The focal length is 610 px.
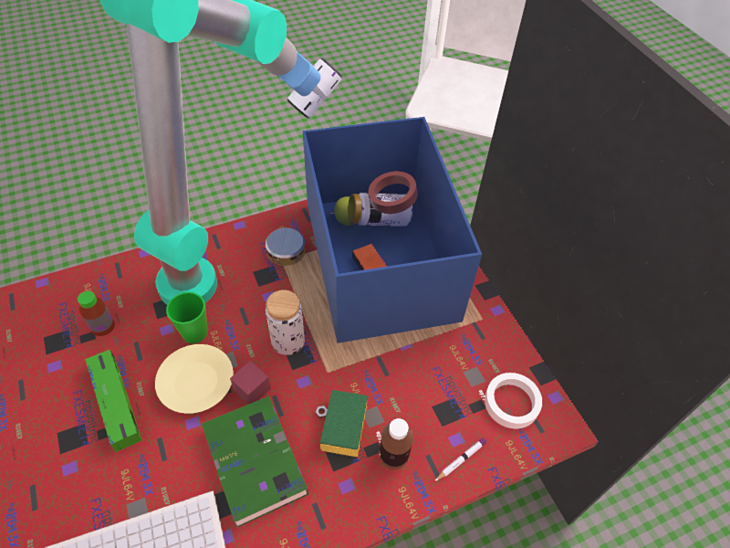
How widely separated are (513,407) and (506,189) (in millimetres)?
647

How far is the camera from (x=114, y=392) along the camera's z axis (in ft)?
3.600

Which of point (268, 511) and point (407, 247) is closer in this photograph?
point (268, 511)

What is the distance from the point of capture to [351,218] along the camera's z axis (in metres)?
1.310

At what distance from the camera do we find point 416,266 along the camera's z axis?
106.0 centimetres

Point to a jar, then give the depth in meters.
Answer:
(372, 216), 1.297 meters

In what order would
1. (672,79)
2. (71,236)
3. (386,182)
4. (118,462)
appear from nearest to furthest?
(672,79) < (118,462) < (386,182) < (71,236)

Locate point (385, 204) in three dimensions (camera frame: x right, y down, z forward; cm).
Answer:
(4.2, -14.2, 124.2)

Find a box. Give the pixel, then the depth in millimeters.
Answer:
(113, 401), 1087 millimeters

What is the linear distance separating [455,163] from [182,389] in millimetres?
1941

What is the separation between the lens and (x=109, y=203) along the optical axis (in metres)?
2.577

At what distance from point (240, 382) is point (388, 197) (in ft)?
1.628

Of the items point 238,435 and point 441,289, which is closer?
point 238,435

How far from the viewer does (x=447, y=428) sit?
111.1 cm

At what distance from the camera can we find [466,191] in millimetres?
2678

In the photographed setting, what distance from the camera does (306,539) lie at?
3.252 feet

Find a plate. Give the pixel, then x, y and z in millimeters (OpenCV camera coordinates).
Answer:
(193,378), at (-322, 197, 1153)

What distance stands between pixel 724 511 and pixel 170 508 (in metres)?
1.707

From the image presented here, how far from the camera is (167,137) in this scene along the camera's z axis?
979 mm

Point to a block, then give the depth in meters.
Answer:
(250, 383), 1.101 meters

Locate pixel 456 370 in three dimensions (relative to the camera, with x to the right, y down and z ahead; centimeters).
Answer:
(17.7, 18.6, 118.3)
